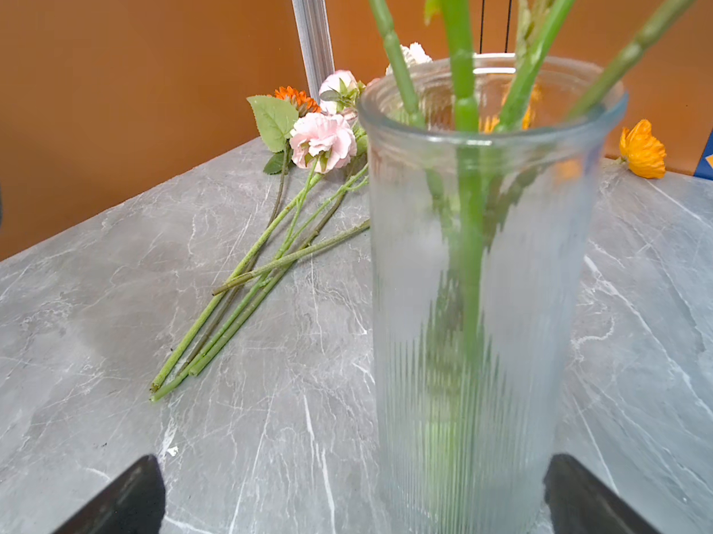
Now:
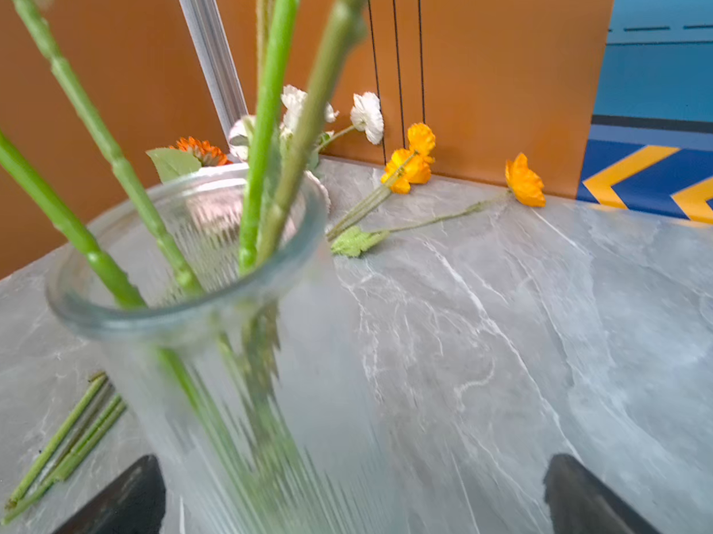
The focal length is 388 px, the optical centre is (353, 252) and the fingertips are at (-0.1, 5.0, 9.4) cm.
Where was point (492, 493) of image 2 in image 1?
[619, 437]
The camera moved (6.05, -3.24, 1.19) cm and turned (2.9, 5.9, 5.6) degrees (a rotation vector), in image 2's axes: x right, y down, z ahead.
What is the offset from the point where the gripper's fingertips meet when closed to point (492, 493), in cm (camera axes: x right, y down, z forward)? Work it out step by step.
Same point in image 1: (619, 437)
Lens distortion: small
Corrected for the turn = (619, 437) rotated by (-2.9, -5.9, -5.6) degrees = (586, 425)
Shift in x = 586 − 492 = 94 px
Pixels from centre = 586 − 353 = 233 px
Depth = (focal length × move right − pixels from centre × move ahead) / shift = (388 × 6.05 − 233 × 1.19) / 94 = (2347.4 − 277.27) / 94 = 2070.13 / 94 = 22.0 cm
Right of the camera ≈ 7.9 cm
Down from the camera ≈ 12.9 cm
From the fingertips = (right, down, depth) − fingertips = (7.9, 12.9, 22.0) − (-0.1, 5.0, 9.4) = (8.0, 7.9, 12.6) cm
Is that point where the fingertips would close? no
